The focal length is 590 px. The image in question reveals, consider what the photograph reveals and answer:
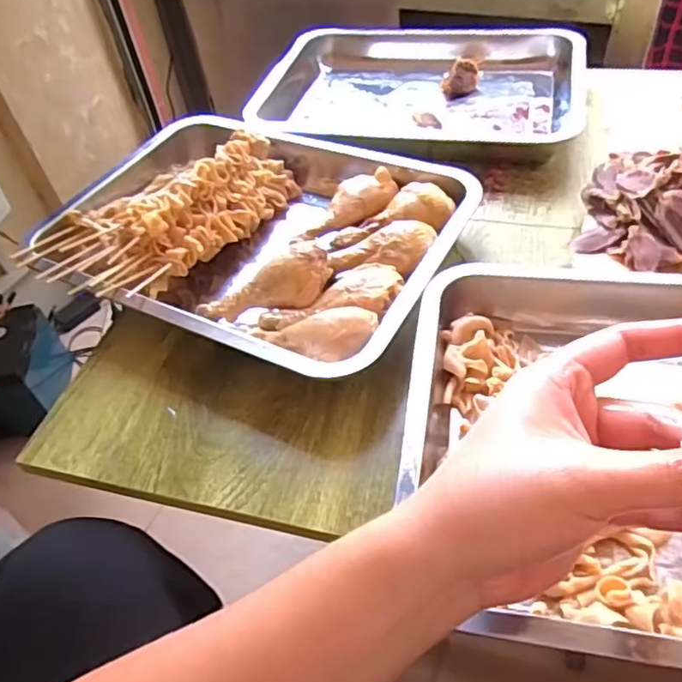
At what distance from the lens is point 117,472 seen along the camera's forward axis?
0.41m

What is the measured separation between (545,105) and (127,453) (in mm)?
587

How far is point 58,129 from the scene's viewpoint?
116.2 centimetres

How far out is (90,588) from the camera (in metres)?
0.38

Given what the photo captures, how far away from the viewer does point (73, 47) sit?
113.3 centimetres

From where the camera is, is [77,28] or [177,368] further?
[77,28]

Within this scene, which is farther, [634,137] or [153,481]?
[634,137]

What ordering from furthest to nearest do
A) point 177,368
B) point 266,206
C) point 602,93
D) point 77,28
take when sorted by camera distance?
point 77,28 → point 602,93 → point 266,206 → point 177,368

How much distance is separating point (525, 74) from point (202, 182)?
1.480ft

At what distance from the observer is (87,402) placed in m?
0.45

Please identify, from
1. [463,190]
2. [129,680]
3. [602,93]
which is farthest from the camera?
[602,93]

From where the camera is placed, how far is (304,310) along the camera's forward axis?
0.47m

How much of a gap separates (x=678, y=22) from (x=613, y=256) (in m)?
1.08

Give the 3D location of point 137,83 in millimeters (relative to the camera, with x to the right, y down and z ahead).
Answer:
(-438, -554, 1276)

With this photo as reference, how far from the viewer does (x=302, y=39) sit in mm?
772

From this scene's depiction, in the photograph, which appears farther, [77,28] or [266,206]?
[77,28]

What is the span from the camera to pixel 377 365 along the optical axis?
1.331ft

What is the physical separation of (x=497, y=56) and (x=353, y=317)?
505 millimetres

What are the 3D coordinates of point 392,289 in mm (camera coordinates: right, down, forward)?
(40, -40, 455)

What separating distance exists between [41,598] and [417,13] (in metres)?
0.89

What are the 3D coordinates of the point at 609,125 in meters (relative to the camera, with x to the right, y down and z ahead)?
(0.287, -0.230, 0.631)

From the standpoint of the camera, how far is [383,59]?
79.4 cm

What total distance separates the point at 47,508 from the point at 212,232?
815mm
